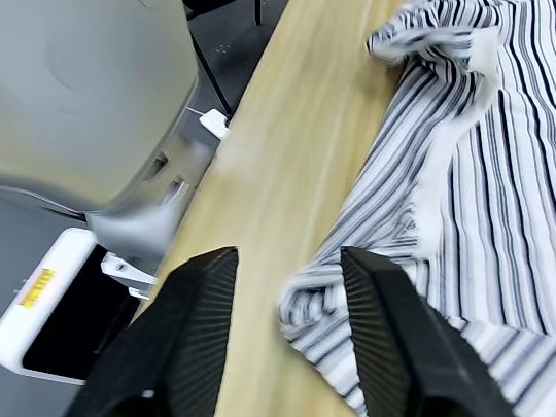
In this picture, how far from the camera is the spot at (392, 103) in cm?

It's roughly 26 centimetres from the lens.

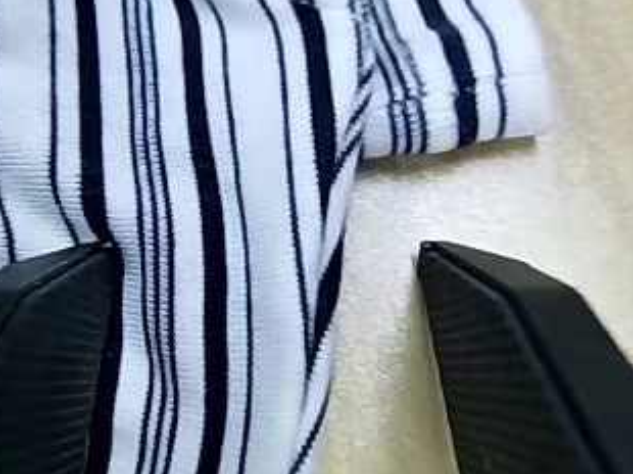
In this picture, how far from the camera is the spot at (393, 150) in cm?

It's roughly 10 centimetres from the lens.

